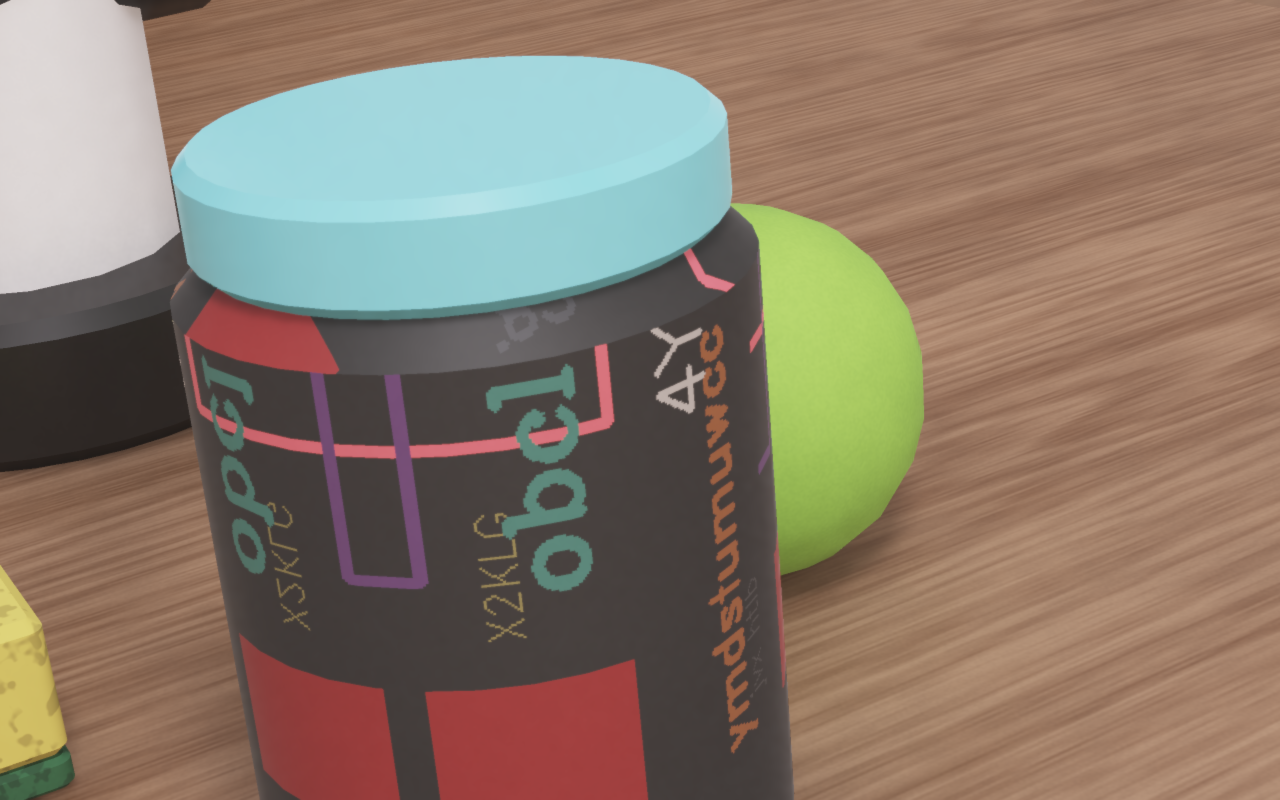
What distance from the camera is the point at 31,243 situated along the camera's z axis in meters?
0.472

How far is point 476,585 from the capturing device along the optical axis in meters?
0.255

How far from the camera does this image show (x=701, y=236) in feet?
0.856

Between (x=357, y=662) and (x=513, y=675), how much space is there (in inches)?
0.80

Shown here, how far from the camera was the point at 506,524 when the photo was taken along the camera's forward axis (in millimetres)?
252

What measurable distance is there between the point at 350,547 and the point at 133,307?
0.226 m

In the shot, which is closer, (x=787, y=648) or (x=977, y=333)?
(x=787, y=648)

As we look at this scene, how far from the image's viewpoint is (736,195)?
617mm

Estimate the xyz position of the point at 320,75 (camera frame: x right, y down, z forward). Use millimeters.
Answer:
(-125, -127, 807)

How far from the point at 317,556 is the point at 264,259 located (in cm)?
3.8

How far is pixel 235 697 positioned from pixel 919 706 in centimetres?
12.1

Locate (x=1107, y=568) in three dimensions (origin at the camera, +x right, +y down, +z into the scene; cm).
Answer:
(8.7, 3.1, 38.3)

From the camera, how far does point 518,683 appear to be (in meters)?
0.261

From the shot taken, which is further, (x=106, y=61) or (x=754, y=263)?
(x=106, y=61)

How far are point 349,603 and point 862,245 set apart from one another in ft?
1.075

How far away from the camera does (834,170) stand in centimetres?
63.2

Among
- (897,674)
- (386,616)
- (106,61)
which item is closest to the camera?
(386,616)

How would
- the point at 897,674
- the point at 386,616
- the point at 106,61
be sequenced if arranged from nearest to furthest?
the point at 386,616 < the point at 897,674 < the point at 106,61

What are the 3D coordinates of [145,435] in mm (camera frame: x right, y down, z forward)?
(-113, 8, 472)

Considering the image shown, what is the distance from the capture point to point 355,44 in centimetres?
85.4

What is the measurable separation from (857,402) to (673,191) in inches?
4.45

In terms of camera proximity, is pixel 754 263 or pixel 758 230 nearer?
pixel 754 263

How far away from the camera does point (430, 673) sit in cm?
26.0
